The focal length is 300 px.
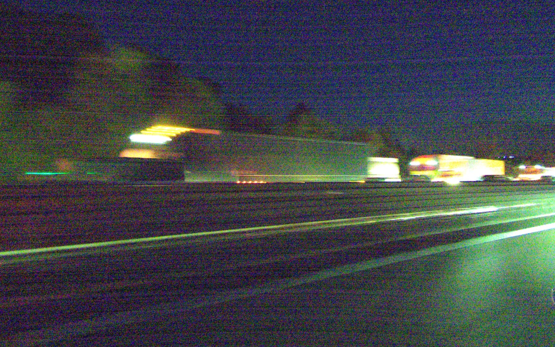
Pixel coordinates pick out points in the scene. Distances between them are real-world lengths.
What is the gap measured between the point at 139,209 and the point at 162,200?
0.34 metres

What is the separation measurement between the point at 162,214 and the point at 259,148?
547 inches

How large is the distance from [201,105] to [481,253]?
26486mm

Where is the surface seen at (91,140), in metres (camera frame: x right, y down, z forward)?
(-16.09, -2.76, 25.88)

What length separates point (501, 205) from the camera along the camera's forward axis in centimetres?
1256

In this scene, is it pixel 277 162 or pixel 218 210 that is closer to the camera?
pixel 218 210

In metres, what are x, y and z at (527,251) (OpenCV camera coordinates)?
(4.85, 1.46, 5.77)

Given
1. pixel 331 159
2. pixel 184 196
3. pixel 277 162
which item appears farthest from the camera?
pixel 331 159

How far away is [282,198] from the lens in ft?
18.9

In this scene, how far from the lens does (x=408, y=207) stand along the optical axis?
25.3ft

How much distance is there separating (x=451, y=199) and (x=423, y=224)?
1324 millimetres

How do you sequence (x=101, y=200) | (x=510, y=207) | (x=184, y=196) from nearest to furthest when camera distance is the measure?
(x=101, y=200) → (x=184, y=196) → (x=510, y=207)

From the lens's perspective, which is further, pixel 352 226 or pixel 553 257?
pixel 352 226

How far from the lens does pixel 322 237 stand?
6.37 metres

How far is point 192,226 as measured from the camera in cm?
482

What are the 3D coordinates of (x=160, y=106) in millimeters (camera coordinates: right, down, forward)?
(-11580, -6390, 29563)

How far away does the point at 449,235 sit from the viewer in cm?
717

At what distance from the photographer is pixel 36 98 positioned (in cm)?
5104

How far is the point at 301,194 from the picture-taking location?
5.90m

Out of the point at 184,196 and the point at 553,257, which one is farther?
the point at 553,257

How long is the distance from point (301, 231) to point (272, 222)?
1.40 meters

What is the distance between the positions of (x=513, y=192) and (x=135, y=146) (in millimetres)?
27367

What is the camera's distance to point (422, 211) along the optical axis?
8423 mm
